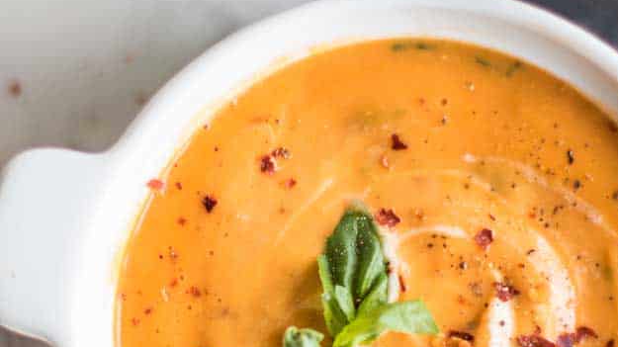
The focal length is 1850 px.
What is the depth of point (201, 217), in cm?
43.4
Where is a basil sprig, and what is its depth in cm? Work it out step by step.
Position in the image: (361, 291)
Edges: (344, 214), (374, 338)
Apparent span = sqrt((374 - 344)**2 + (338 - 214)**2) = 128 px
True span ~ 2.9 cm
Depth = focal length * true span / apparent span = 1850 * 2.9 / 128 = 41.9 cm
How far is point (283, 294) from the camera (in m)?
0.43
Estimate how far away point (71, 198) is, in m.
0.43
